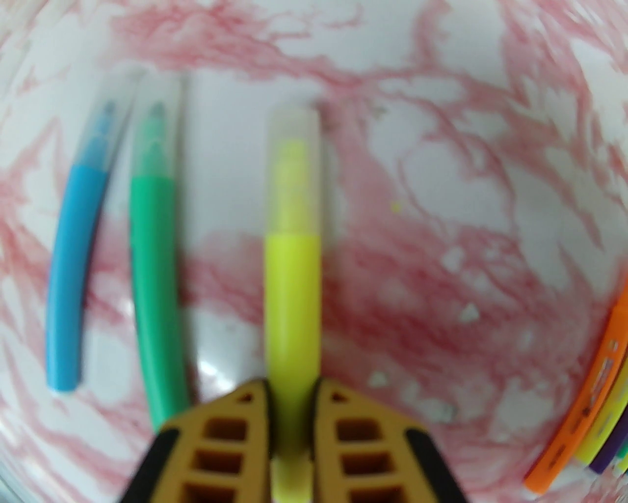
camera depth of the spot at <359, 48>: 9.8 cm.
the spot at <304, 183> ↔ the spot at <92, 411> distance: 13.1 cm.
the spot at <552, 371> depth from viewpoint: 8.9 cm.
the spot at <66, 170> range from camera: 10.9 cm.
